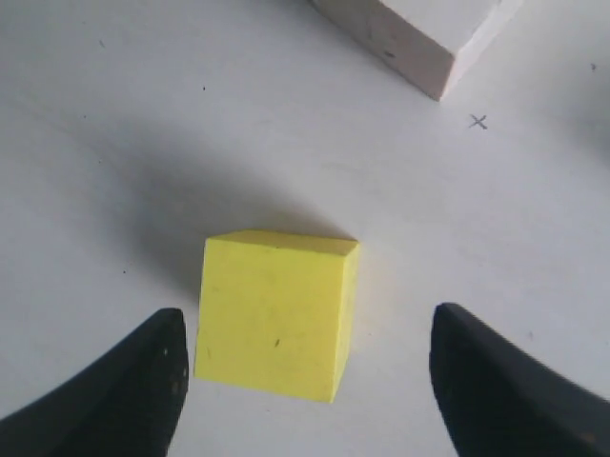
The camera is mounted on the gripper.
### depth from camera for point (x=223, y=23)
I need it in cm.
About 25.7 cm.

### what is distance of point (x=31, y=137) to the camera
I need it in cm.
About 28.5 cm.

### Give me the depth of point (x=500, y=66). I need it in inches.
About 9.0 in.

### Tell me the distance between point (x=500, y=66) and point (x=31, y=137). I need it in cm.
About 26.5 cm.

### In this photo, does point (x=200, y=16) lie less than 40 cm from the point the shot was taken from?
Yes.

